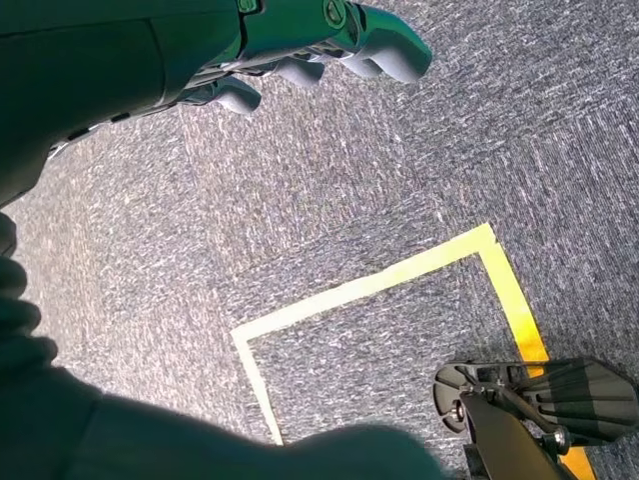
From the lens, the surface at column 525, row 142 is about 534 millimetres away.
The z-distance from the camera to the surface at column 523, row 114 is 537 millimetres.
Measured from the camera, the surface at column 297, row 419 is 685 millimetres away.
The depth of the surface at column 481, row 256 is 553 millimetres.
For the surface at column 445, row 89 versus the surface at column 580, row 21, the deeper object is the surface at column 445, row 89.
